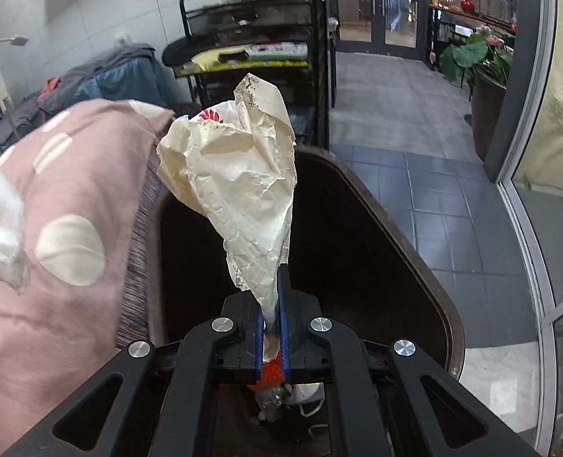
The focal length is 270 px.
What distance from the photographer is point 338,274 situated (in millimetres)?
359

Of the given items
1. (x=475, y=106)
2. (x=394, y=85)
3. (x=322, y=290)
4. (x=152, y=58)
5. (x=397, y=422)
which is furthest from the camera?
(x=394, y=85)

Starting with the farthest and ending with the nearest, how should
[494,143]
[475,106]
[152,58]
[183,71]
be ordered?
[475,106]
[494,143]
[152,58]
[183,71]

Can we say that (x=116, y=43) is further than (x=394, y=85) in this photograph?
No

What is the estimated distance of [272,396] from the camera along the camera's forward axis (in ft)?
1.119

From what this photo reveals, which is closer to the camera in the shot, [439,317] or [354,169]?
[439,317]

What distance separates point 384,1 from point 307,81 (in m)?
3.699

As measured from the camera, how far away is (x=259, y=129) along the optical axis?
0.092 metres

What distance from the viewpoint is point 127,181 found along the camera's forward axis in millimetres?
267

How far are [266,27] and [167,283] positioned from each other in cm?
61.6

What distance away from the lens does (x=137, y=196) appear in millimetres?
274

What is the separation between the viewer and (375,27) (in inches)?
115.37

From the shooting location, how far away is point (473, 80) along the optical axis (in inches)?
49.80

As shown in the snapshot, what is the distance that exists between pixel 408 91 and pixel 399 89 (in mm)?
106

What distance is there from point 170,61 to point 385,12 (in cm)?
358.9

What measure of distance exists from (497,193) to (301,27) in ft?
4.215

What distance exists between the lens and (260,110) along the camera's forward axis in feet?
0.317

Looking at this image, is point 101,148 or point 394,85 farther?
point 394,85

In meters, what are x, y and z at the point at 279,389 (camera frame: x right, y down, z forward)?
(0.000, 0.237, 0.343)

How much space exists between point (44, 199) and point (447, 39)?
428.3cm

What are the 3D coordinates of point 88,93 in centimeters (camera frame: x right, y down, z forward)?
(-68.0, -46.5, 67.6)

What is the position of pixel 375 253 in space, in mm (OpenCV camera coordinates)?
(89, 24, 243)

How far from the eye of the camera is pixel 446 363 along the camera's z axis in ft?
0.465
